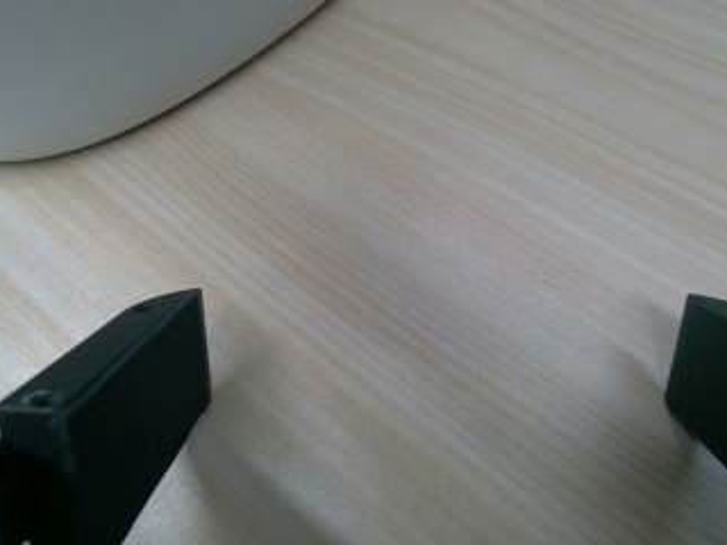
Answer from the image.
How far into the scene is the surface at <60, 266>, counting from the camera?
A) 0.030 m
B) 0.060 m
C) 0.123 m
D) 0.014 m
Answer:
C
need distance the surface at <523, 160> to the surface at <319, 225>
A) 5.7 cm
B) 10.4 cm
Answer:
A
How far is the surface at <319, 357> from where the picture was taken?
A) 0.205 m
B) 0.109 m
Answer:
B
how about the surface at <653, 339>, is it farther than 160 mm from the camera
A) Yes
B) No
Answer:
B
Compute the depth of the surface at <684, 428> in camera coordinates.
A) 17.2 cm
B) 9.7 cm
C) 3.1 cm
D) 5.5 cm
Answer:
B
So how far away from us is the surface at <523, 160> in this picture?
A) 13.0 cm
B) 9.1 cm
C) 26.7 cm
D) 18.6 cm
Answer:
A
